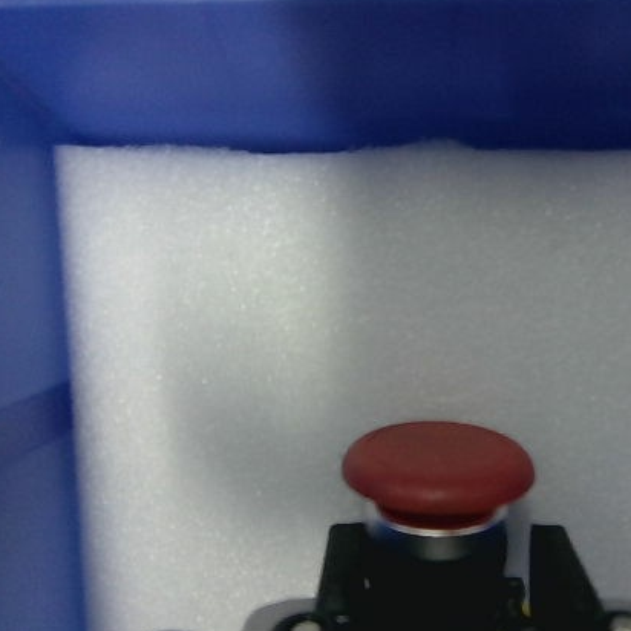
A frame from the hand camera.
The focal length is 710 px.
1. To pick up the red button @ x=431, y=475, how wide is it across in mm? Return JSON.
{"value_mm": 40}
